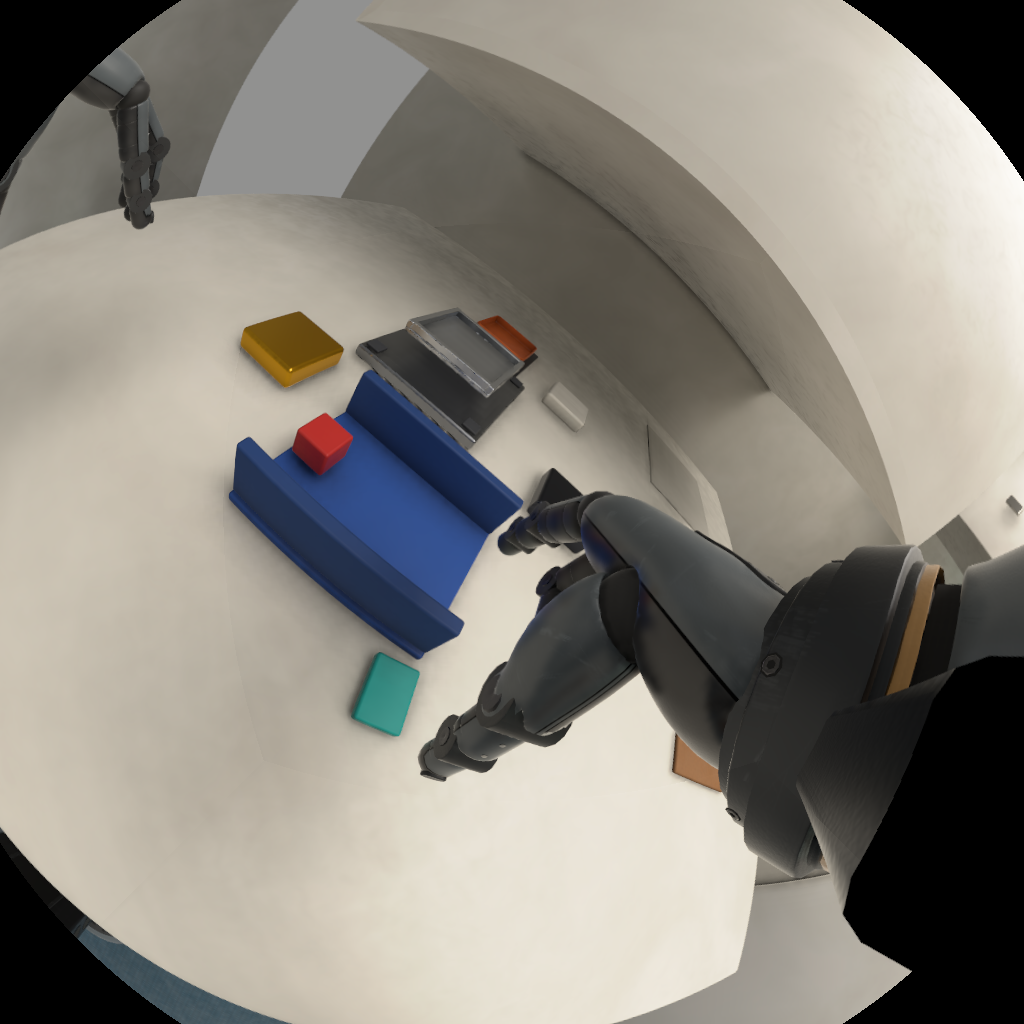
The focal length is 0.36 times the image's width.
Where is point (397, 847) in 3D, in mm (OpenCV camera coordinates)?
(-86, 253, 185)

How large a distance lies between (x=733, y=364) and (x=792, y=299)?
1.097 m

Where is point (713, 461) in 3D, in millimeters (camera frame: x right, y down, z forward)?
(944, -237, 1534)

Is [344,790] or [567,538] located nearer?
[567,538]

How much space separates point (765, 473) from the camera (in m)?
1.469

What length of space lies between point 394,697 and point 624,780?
0.303 m

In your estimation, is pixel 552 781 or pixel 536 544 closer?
pixel 536 544

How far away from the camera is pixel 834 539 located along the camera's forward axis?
4.913 feet

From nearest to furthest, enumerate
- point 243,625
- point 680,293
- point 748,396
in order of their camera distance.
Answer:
point 243,625 → point 680,293 → point 748,396

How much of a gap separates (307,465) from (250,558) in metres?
0.108

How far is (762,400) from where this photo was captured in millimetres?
1293

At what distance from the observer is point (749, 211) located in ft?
0.921

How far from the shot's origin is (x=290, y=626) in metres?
0.239

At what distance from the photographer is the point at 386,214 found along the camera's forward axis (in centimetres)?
91.9

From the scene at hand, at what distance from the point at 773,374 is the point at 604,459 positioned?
2.487 ft

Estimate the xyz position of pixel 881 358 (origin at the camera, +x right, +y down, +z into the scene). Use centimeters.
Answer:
(53.8, -22.3, 30.5)

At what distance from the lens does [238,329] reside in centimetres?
33.5

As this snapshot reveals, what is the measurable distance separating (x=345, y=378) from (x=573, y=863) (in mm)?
617

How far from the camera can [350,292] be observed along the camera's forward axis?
52.9 cm

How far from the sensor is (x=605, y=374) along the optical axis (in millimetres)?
1237

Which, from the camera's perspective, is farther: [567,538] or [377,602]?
[377,602]

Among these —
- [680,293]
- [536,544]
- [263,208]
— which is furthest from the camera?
[680,293]

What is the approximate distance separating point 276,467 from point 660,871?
61.5cm
